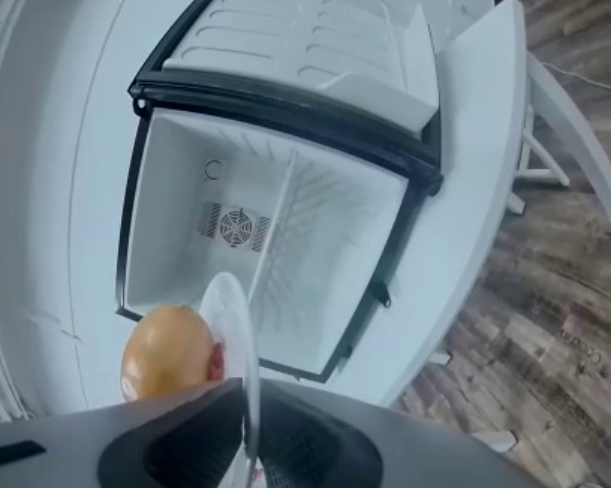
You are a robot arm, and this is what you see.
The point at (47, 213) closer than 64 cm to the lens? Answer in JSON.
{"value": false}

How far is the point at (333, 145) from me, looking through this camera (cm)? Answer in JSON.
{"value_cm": 32.7}

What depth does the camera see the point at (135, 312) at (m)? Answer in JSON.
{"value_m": 0.343}

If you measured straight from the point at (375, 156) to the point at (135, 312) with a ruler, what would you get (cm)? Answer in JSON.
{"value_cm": 49.7}

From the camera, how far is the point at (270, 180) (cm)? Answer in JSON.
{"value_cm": 52.6}

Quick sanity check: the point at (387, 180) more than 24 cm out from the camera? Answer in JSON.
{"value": true}

